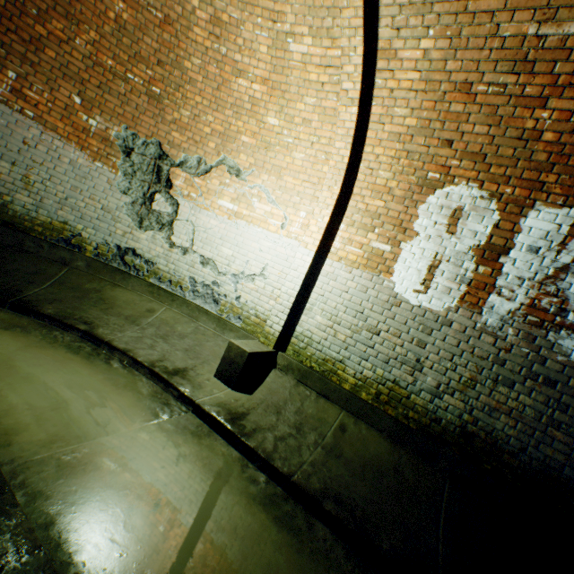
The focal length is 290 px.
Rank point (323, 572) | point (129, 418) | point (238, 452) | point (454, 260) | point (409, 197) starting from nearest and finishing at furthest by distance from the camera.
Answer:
point (323, 572) → point (129, 418) → point (238, 452) → point (454, 260) → point (409, 197)

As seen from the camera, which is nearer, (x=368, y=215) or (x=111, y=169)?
(x=368, y=215)

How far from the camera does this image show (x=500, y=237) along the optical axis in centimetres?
335

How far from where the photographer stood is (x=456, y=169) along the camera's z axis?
3461 mm

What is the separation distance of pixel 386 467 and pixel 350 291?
2142 mm

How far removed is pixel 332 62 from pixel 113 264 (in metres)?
4.62

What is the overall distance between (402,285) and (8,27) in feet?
20.8

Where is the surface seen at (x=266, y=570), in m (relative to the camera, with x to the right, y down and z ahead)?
(-0.13, 1.76, 1.78)

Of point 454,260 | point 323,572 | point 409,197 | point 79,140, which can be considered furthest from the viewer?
point 79,140

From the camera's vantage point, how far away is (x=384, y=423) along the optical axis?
3525 mm

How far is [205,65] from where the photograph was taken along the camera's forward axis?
438 cm

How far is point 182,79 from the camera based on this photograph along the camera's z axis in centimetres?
455

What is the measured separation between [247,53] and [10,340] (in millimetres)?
4623

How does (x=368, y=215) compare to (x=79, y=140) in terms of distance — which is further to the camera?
(x=79, y=140)

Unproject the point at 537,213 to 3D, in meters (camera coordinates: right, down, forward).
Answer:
(2.76, -0.81, 3.16)

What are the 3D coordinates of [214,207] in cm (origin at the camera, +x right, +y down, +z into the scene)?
(-126, -139, 502)

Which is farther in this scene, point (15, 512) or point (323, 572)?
point (323, 572)

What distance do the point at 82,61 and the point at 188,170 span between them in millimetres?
2045

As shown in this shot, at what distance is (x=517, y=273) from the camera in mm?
3266

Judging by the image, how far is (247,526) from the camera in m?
2.04

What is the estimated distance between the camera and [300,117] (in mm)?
4273

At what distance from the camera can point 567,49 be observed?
8.30 feet

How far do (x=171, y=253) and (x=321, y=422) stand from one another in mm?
3716
